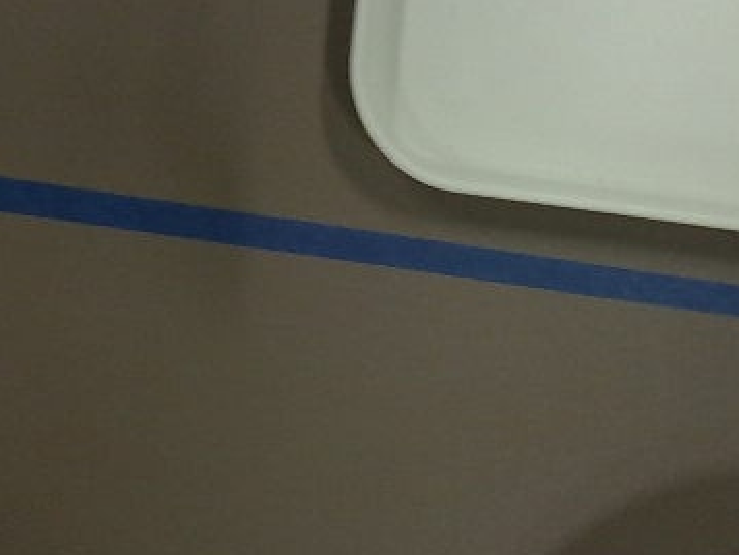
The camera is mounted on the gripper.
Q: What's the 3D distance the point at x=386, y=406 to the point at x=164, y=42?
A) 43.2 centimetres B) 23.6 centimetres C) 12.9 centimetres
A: C
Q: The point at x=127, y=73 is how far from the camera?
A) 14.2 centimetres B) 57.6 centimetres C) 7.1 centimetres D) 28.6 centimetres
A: D
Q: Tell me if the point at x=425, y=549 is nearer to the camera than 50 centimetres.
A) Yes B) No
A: A
